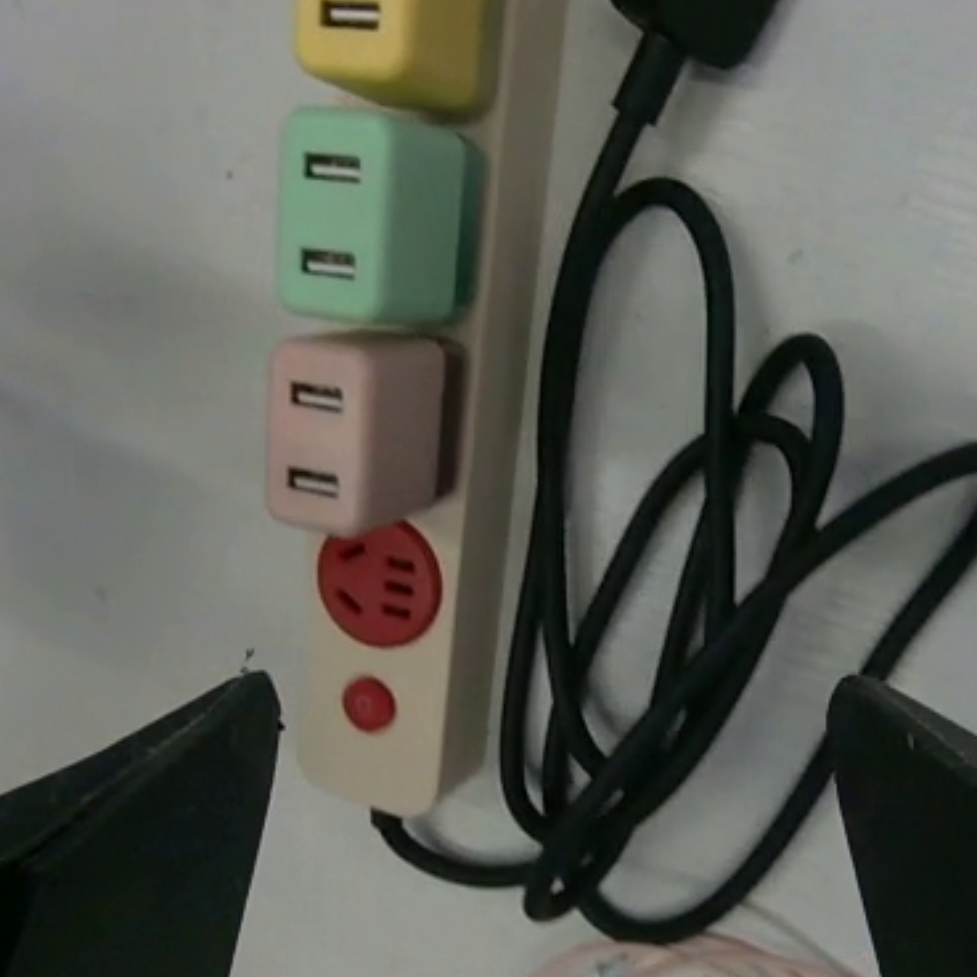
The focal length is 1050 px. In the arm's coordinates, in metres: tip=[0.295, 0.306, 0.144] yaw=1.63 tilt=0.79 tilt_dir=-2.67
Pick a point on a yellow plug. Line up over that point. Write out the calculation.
Yellow plug: pixel (390, 30)
Where the gripper would land: (724, 584)
Error right in the image ≈ -0.052 m
Error up in the image ≈ 0.110 m
Image right, in the arm's axes = (cos(yaw), sin(yaw)) = (cos(1.63), sin(1.63)) = (-0.059, 0.998)
Image up, in the arm's axes = (-sin(yaw), cos(yaw)) = (-0.998, -0.059)
Move = error right * image right + error up * image up = -0.052 * (-0.059, 0.998) + 0.110 * (-0.998, -0.059) = (-0.107, -0.058) m
Goal = tip + move = (0.295, 0.306) + (-0.107, -0.058) = (0.188, 0.248) m
Length of the move = sqrt((-0.107)^2 + (-0.058)^2) = 0.122 m
Already lined up (within 0.02 m)? 0.122 >= 0.02, so no
